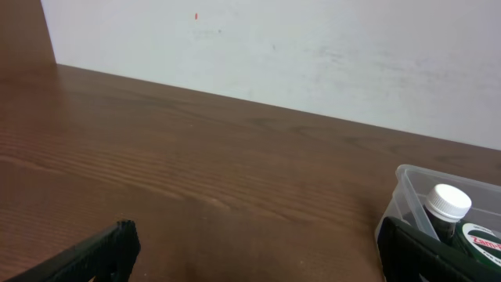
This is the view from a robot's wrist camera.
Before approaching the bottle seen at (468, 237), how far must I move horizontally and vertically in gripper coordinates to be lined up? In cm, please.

The gripper should go 21.1 cm right and 12.0 cm down.

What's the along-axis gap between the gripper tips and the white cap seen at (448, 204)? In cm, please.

10.3 cm or so.

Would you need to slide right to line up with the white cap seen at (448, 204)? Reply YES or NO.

YES.

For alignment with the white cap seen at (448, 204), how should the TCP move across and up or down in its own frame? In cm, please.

Go 17.1 cm right and 7.4 cm down.

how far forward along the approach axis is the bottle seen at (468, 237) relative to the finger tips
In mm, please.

The bottle seen at (468, 237): 109 mm.

